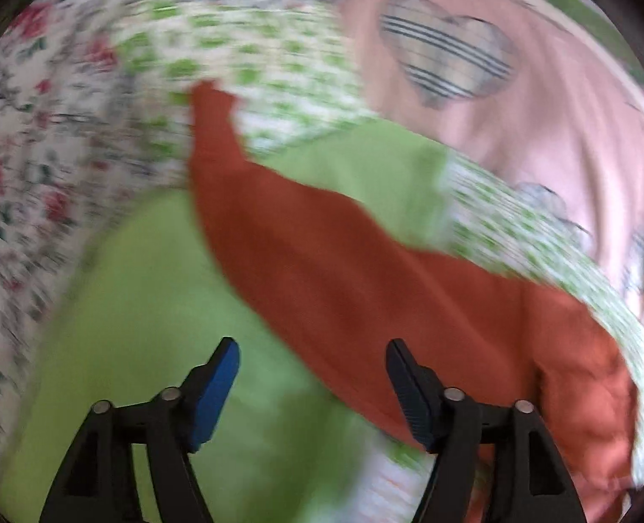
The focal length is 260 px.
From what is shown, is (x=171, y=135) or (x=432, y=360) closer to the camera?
(x=432, y=360)

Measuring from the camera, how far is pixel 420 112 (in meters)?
0.36

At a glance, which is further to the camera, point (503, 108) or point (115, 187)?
point (503, 108)

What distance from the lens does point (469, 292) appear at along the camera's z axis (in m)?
0.20

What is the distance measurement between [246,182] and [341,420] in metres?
0.21

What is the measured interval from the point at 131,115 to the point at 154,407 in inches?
10.04

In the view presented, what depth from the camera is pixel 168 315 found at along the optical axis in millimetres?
147

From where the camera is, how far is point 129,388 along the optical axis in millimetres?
109

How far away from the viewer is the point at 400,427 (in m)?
0.14

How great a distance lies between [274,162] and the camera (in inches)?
11.03

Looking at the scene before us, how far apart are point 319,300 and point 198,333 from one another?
8.3 centimetres

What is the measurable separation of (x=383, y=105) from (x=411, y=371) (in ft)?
1.42

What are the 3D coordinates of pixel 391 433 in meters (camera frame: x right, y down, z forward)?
(0.044, 0.106, 0.133)

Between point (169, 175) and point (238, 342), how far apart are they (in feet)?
0.62

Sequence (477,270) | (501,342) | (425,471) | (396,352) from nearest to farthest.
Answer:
(396,352), (425,471), (501,342), (477,270)

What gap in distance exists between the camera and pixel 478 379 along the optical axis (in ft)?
0.51

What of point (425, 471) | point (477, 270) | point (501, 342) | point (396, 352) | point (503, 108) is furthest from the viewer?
point (503, 108)

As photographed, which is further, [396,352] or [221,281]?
[221,281]

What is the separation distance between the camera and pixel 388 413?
0.14 m

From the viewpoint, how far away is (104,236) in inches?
6.42

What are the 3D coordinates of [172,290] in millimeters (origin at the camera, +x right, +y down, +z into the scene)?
(-102, 19, 158)

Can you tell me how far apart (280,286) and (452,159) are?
0.34 m

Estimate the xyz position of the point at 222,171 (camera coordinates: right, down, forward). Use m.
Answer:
(-0.096, -0.089, 0.232)
